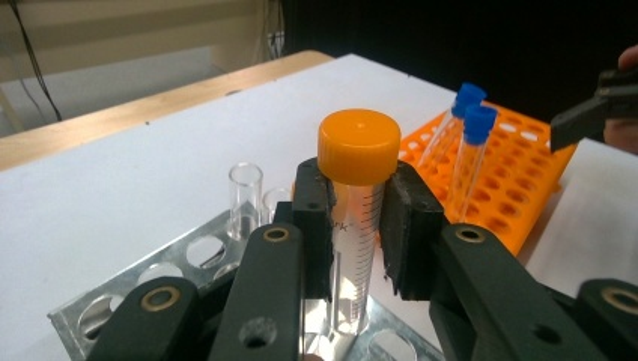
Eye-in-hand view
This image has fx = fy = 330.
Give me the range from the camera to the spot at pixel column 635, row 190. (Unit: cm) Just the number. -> 34.6
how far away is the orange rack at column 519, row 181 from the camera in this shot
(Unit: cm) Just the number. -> 27.1
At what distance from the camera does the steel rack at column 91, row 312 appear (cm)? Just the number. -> 13.2
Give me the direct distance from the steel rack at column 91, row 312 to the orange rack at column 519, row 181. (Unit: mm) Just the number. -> 301
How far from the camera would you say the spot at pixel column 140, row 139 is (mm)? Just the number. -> 351
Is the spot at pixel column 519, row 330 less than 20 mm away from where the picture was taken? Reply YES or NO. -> NO
